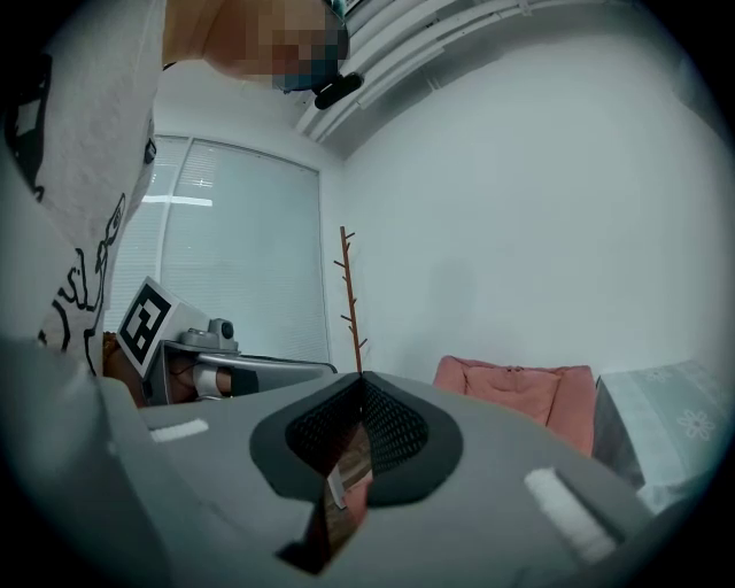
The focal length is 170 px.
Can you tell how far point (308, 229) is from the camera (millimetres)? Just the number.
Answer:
1274
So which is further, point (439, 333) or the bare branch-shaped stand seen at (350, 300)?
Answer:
bare branch-shaped stand seen at (350, 300)
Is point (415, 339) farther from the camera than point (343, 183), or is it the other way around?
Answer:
point (343, 183)
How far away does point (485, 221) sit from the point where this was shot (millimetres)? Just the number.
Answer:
745
